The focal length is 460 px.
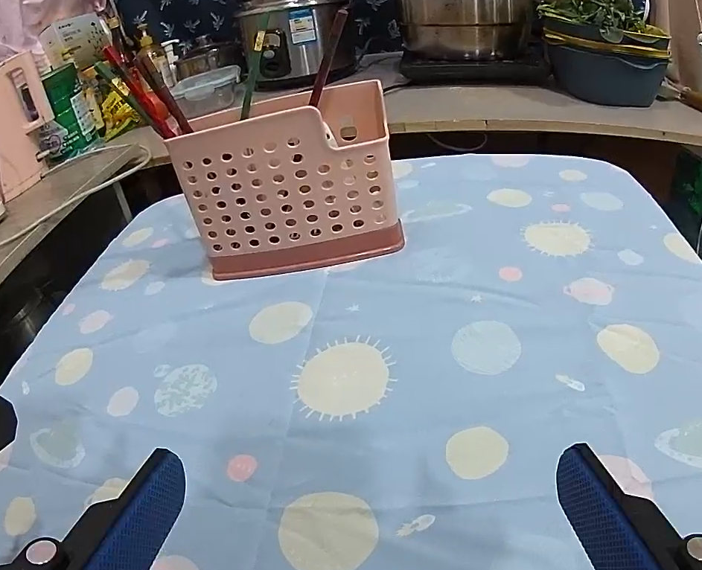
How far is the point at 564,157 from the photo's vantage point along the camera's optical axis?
54.9cm

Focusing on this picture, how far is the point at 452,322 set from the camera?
0.33m

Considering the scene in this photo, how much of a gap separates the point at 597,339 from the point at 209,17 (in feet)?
4.21

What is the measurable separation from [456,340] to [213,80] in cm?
78.8

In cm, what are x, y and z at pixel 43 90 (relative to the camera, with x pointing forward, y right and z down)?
(63.9, -55.0, -36.1)

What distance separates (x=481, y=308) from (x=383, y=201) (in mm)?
128

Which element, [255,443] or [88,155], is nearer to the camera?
[255,443]

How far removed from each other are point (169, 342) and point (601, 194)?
0.47 metres

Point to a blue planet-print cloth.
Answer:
(406,309)

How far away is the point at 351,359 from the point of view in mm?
317

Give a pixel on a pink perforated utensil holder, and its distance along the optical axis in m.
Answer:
(286, 190), 0.379 m

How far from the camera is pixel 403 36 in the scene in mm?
815

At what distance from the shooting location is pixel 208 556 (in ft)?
0.70

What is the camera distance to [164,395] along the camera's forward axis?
1.051 feet

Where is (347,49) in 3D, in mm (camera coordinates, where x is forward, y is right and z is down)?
(923, -13, -520)

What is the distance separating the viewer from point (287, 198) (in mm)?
383

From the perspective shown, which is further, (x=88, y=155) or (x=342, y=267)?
(x=88, y=155)

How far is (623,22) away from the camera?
557 mm

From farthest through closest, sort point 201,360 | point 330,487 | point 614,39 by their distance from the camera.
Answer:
1. point 614,39
2. point 201,360
3. point 330,487
